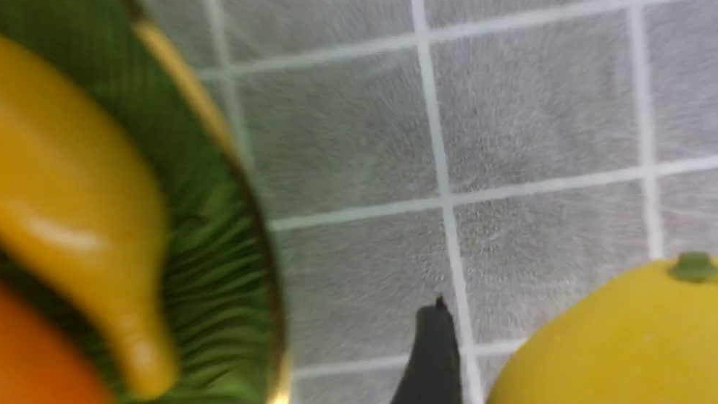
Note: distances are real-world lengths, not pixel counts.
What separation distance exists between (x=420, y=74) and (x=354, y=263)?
0.05 meters

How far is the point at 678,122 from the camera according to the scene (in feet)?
0.52

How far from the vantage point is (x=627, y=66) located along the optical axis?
0.517 ft

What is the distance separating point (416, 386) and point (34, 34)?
4.69 inches

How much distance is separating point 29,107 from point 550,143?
0.390ft

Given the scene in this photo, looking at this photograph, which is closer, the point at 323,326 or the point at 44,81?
the point at 44,81

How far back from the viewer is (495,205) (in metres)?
0.17

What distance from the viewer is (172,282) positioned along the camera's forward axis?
0.538ft

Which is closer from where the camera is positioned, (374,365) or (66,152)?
(66,152)

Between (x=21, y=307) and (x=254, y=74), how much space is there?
7.7 centimetres

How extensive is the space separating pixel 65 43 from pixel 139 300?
6.1cm

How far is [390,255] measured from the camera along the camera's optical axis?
17.2cm

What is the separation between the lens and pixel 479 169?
0.17 meters

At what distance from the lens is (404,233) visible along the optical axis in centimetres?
17.0

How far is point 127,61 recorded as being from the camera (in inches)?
5.90

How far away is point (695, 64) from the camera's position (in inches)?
6.13

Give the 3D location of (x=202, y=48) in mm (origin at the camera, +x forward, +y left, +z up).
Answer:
(168, 40, 39)

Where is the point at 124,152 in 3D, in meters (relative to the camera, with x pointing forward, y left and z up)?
(0.150, 0.053, 0.011)

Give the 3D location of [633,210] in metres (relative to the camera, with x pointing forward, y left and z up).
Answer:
(0.163, -0.068, -0.002)

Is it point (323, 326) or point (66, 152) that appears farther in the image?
point (323, 326)
